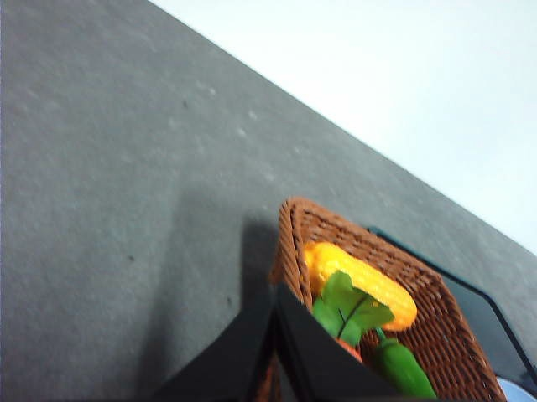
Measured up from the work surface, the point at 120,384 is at 0 millimeters.
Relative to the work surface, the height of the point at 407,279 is 48 millimeters.
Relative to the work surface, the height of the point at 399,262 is 57 millimeters.
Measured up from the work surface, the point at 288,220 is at 64 millimeters.
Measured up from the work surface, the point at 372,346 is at 25 millimeters.
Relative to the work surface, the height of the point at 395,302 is 53 millimeters.
